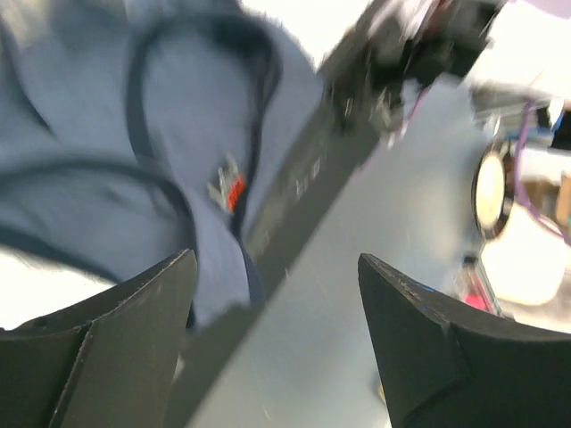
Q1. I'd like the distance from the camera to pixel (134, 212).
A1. 29.2 centimetres.

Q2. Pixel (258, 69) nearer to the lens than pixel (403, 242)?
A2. yes

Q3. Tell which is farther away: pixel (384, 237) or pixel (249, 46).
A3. Pixel (384, 237), it's more distant.

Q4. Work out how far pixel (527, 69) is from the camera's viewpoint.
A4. Close to 35.5 centimetres.

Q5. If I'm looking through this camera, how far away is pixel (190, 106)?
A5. 31.5 centimetres, roughly.

